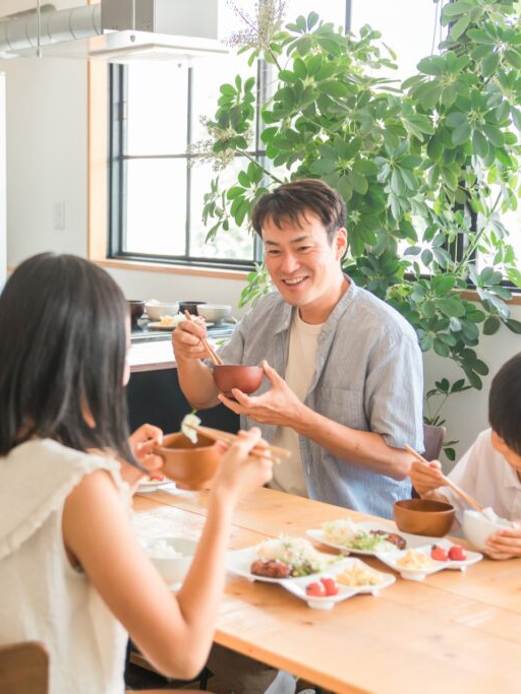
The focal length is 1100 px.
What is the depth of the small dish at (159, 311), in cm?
420.3
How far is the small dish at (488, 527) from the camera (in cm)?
186.8
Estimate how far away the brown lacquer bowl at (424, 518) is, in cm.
191.5
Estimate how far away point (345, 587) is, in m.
1.65
